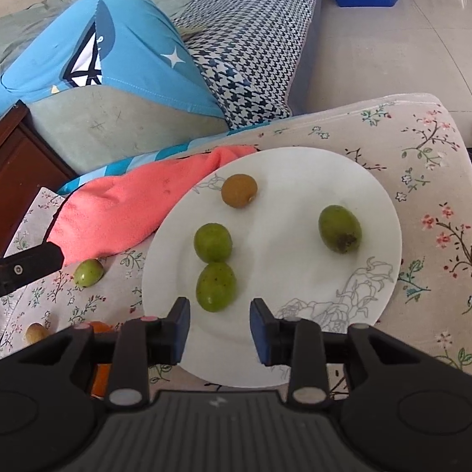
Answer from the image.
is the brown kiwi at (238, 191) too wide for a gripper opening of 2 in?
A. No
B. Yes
A
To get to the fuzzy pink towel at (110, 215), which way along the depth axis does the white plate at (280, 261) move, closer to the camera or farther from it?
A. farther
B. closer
A
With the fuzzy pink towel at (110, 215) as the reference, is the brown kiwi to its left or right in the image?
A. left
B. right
B
